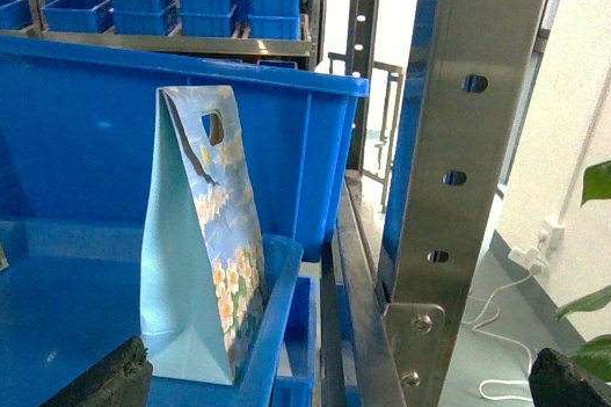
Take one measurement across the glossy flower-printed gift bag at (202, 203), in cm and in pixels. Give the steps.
Physical size ≈ 16.1 cm
Edge pixels: (202, 87), (202, 380)
Apparent size = 380 - 87 = 293 px
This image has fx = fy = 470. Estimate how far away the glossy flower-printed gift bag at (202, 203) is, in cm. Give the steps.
Distance from the camera = focal length · physical size / apparent size = 470 · 16.1 / 293 = 25.8 cm
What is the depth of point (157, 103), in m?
0.202
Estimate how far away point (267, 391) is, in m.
0.216
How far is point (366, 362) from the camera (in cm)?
25.9
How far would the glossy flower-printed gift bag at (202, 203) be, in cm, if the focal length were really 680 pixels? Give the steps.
Distance from the camera = focal length · physical size / apparent size = 680 · 16.1 / 293 = 37.4 cm
